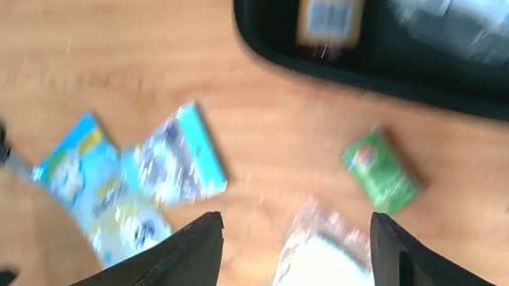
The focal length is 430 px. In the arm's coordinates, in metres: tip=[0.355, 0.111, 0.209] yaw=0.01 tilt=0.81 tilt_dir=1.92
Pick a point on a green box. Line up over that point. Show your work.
Green box: pixel (381, 170)
Where the gripper would land: (385, 166)
Error right in the image ≈ -0.003 m
Error up in the image ≈ -0.003 m
Image right, in the arm's axes = (cos(yaw), sin(yaw)) = (cos(0.01), sin(0.01)) = (1.000, 0.010)
Image up, in the arm's axes = (-sin(yaw), cos(yaw)) = (-0.010, 1.000)
Move = error right * image right + error up * image up = -0.003 * (1.000, 0.010) + (-0.003) * (-0.010, 1.000) = (-0.003, -0.003) m
Goal = tip + move = (0.355, 0.111) + (-0.003, -0.003) = (0.352, 0.108) m
Length of the move = sqrt((-0.003)^2 + (-0.003)^2) = 0.004 m
Already lined up (within 0.02 m)? 0.004 < 0.02, so yes
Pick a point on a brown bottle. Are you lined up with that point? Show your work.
Brown bottle: pixel (329, 4)
Where the gripper would land: (385, 166)
Error right in the image ≈ -0.032 m
Error up in the image ≈ 0.109 m
Image right, in the arm's axes = (cos(yaw), sin(yaw)) = (cos(0.01), sin(0.01)) = (1.000, 0.010)
Image up, in the arm's axes = (-sin(yaw), cos(yaw)) = (-0.010, 1.000)
Move = error right * image right + error up * image up = -0.032 * (1.000, 0.010) + 0.109 * (-0.010, 1.000) = (-0.033, 0.109) m
Goal = tip + move = (0.355, 0.111) + (-0.033, 0.109) = (0.322, 0.220) m
Length of the move = sqrt((-0.033)^2 + 0.109^2) = 0.114 m
Lined up (within 0.02 m)? 0.114 >= 0.02, so no
